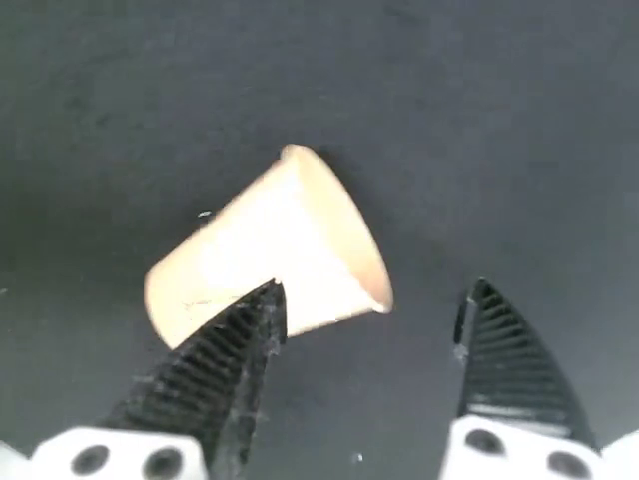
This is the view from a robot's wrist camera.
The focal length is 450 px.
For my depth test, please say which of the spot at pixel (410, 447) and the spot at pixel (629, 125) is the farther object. The spot at pixel (410, 447).
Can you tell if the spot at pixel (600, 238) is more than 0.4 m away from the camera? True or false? False.
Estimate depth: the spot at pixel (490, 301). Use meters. About 0.113 m.
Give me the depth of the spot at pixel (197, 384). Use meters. About 0.091 m.
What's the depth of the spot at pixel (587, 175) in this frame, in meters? About 0.244 m.
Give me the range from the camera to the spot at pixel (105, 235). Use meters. About 0.220 m.
